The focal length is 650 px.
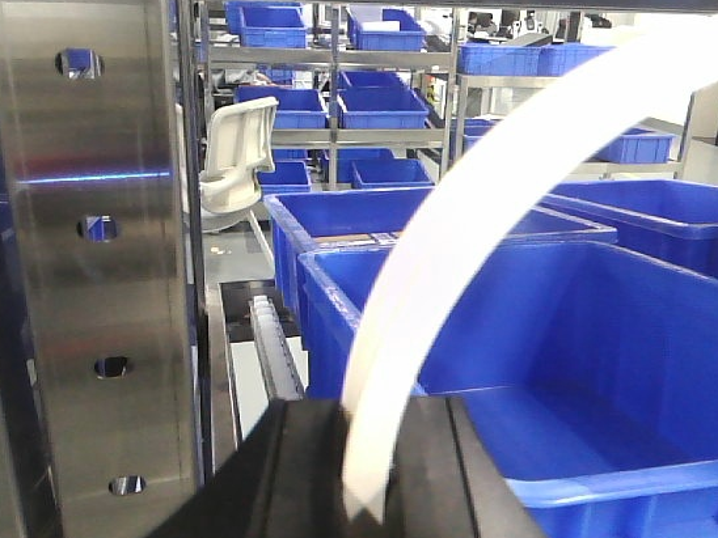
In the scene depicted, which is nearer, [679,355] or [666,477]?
[666,477]

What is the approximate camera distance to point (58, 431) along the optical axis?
0.238 metres

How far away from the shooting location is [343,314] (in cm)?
42.5

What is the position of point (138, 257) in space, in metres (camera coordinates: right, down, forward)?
(-0.068, -0.004, 0.200)

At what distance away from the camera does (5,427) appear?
24.3cm

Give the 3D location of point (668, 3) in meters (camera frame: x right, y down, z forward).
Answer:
(0.482, -0.415, 1.010)

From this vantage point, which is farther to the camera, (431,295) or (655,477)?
(655,477)

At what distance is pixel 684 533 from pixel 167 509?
0.198m

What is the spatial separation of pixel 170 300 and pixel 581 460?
1.431ft

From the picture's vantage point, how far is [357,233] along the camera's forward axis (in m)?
1.020

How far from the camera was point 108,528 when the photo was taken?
0.247 metres

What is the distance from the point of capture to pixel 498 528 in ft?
0.269

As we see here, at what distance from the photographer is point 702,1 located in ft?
3.318

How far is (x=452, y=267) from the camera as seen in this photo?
92 mm

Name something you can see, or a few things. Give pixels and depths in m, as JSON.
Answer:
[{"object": "empty blue bin", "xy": [632, 364], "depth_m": 0.606}, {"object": "long white arc strip", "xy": [474, 193], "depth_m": 0.092}]

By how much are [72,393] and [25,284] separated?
44mm

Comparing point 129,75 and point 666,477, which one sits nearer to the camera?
point 129,75

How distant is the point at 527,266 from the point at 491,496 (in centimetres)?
59.4
